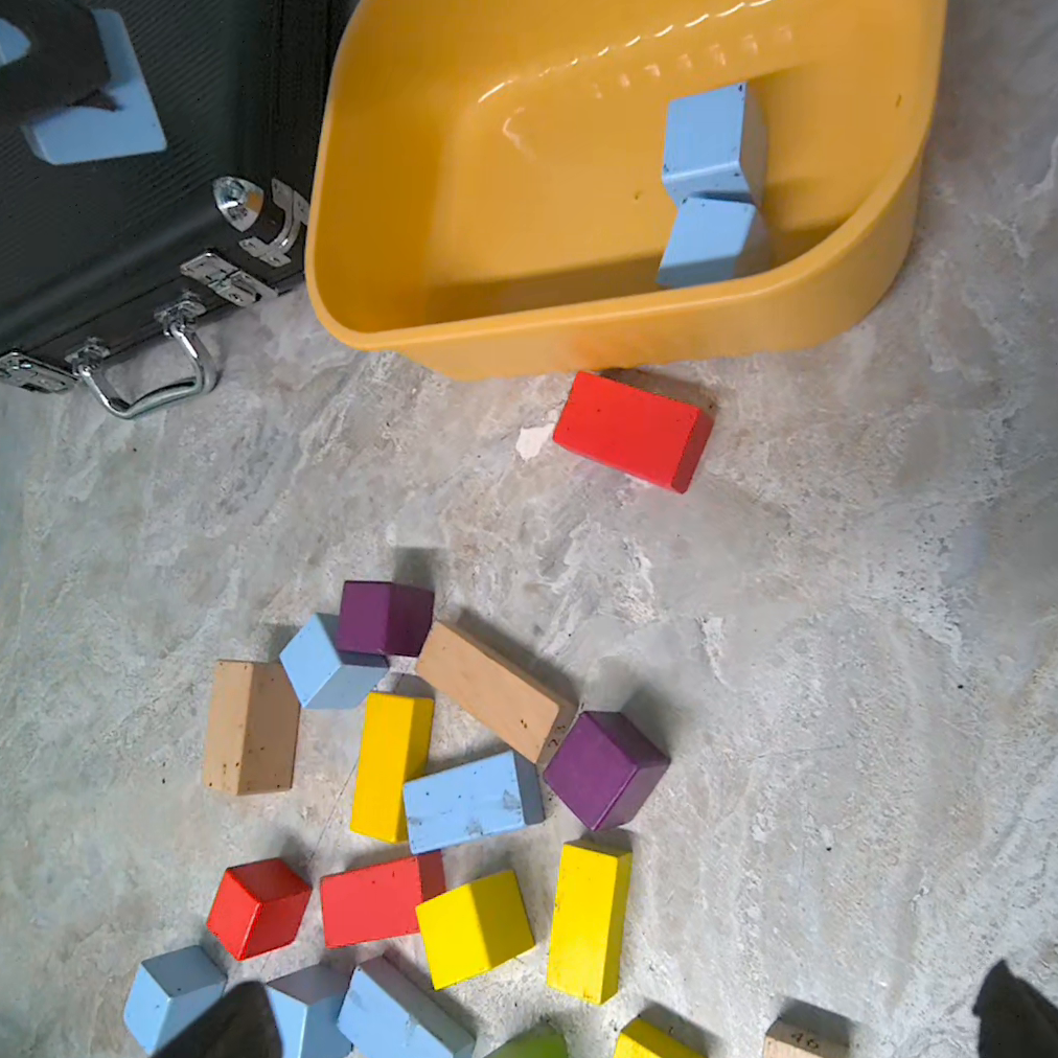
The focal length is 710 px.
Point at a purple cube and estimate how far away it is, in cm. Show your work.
Location: (387, 611)
Edges: (339, 613), (432, 624)
Size in pixels = sqrt((432 - 339)^2 + (624 - 613)^2) = 94 px
True size: about 4.0 cm
Depth = focal length * true size / size in pixels = 710 * 4.0 / 94 = 30.2 cm
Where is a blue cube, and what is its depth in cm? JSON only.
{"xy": [178, 985], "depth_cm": 34.1}
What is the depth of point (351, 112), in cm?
31.4
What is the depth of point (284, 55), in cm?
36.6
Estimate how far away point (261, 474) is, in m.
0.395
